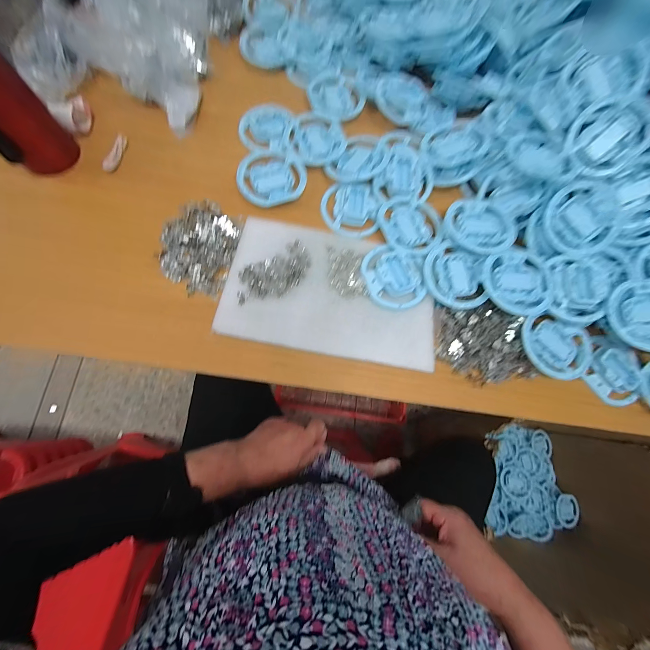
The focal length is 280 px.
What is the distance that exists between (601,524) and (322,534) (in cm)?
121.9

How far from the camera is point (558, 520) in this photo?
1.01 metres

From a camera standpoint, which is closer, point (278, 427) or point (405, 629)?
point (405, 629)

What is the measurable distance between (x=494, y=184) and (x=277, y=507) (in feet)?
1.82

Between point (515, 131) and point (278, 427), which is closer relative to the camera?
point (278, 427)

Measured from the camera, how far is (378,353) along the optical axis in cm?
40.2

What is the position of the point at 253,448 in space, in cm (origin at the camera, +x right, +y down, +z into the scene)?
(-9.2, 15.8, 35.9)

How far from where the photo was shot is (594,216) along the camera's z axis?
432 mm

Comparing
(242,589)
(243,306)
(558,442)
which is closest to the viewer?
(242,589)

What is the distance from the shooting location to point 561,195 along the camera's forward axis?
424 millimetres

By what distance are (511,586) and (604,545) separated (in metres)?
1.03

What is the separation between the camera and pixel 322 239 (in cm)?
43.8

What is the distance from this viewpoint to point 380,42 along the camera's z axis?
512 millimetres

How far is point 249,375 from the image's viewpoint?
37.5 cm

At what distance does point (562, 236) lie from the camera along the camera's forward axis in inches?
16.97

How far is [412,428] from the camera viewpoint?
1.11 m

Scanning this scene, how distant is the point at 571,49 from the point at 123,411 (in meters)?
1.53

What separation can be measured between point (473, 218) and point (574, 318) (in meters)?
0.21

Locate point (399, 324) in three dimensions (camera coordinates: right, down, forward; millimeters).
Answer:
(109, 0, 412)

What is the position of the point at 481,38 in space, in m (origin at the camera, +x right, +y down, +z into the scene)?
(0.285, -0.523, 0.513)

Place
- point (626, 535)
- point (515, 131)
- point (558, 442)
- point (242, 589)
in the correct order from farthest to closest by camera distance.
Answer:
point (558, 442)
point (626, 535)
point (515, 131)
point (242, 589)

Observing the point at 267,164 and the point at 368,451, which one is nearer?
the point at 267,164

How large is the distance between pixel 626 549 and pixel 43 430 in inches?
78.70
